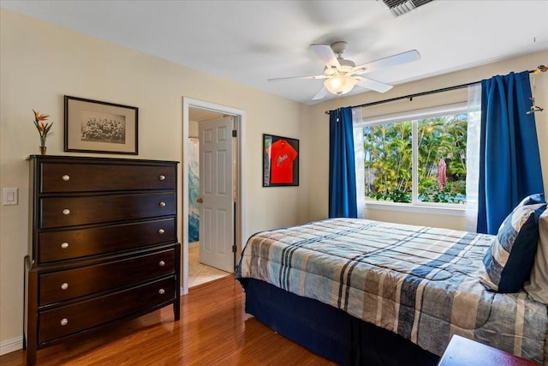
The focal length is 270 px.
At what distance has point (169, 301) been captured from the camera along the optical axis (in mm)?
2350

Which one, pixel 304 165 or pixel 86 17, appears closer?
pixel 86 17

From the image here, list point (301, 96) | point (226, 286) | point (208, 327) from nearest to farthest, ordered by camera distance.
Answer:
point (208, 327) → point (226, 286) → point (301, 96)

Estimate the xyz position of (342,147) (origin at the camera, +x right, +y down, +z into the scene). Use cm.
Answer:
(99, -52, 390)

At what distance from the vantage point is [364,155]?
388cm

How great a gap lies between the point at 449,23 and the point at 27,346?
376 centimetres

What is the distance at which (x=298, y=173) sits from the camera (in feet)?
14.4

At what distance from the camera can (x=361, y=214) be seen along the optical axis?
380 cm

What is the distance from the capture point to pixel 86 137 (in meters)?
2.33

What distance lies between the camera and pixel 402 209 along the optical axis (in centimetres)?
355

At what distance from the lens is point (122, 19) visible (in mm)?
2092

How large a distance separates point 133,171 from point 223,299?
1598 mm

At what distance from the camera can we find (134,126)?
259 cm

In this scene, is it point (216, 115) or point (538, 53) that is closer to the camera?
point (538, 53)

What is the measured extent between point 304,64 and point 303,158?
179 cm

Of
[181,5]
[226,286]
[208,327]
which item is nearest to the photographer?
[181,5]

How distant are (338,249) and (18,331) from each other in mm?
2457

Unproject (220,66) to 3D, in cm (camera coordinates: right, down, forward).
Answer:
(-59, -128, 299)

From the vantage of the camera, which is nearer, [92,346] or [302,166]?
[92,346]

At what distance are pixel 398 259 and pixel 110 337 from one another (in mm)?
2242

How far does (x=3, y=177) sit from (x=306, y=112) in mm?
3738

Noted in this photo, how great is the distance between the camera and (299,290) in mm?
1916

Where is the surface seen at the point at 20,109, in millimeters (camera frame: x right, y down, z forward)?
(-1888, -549, 2027)
